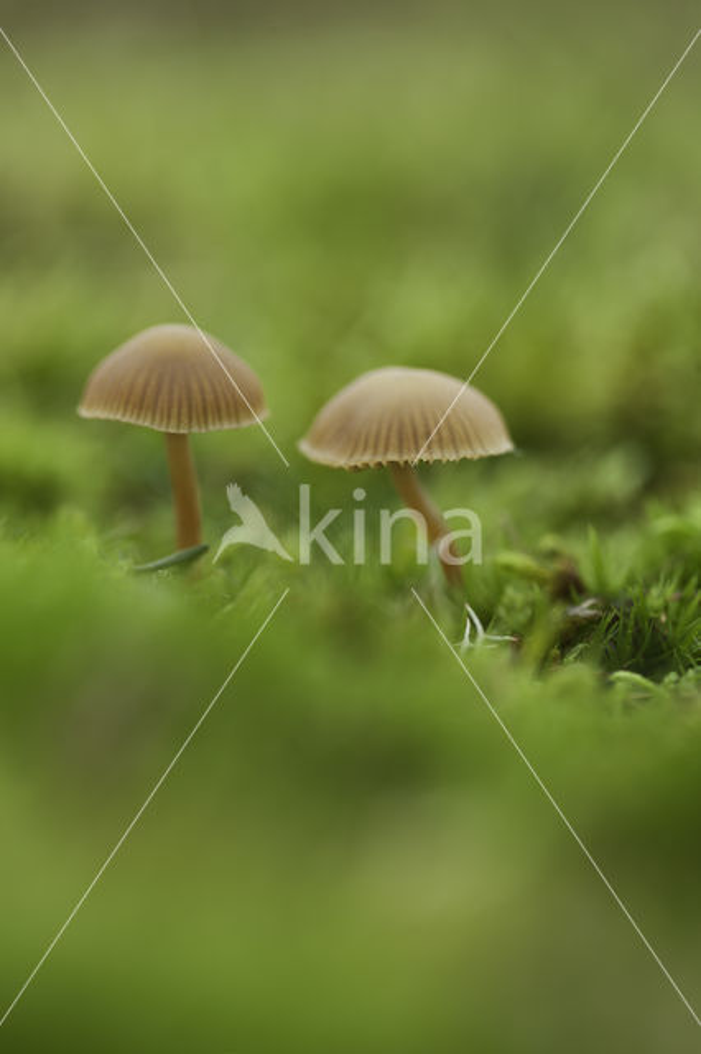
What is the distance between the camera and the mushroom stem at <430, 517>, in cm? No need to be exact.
Approx. 16 cm
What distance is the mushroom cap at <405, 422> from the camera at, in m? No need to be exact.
Approx. 0.14 m
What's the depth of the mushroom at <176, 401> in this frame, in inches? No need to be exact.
Approx. 6 in
